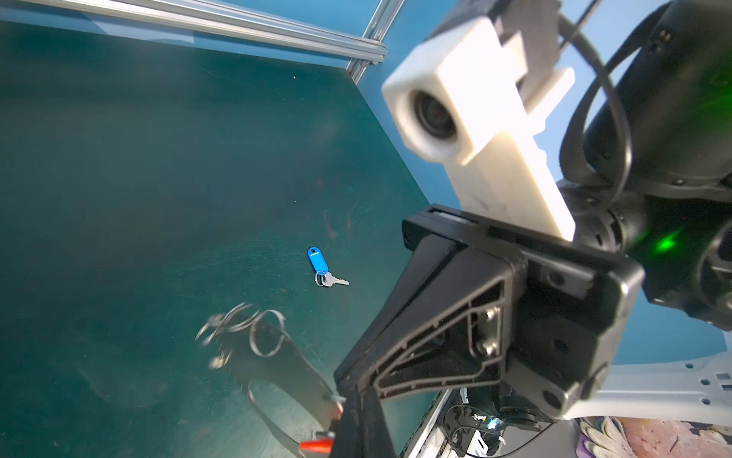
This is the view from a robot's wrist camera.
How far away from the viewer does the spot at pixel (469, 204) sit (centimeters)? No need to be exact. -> It's about 12 cm away.
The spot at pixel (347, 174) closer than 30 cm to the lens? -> no
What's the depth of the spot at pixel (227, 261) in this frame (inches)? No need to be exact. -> Depth: 14 in.
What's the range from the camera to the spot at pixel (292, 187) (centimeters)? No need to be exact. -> It's 45 cm away.
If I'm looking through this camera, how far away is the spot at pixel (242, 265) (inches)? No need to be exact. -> Roughly 14 in.
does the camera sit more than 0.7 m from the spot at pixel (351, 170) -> no
